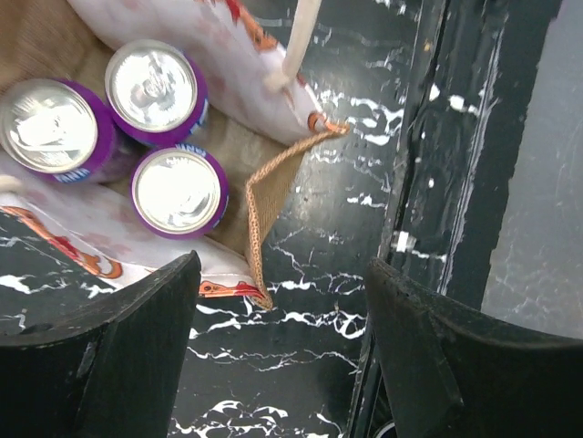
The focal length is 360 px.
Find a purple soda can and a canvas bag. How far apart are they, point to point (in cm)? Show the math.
Purple soda can: at (59, 131), depth ≈ 21.1 cm
Canvas bag: at (47, 41), depth ≈ 22.3 cm
Gap in the image plane ≈ 6.2 cm
Depth gap = 22.3 - 21.1 = 1.2 cm
Distance = √(gap in the image plane² + depth gap²) = √(6.2² + 1.2²) = 6.3 cm
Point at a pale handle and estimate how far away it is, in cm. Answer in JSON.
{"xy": [294, 46], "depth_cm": 17.7}
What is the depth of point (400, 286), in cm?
10.9
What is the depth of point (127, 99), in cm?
21.8
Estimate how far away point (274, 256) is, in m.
0.36
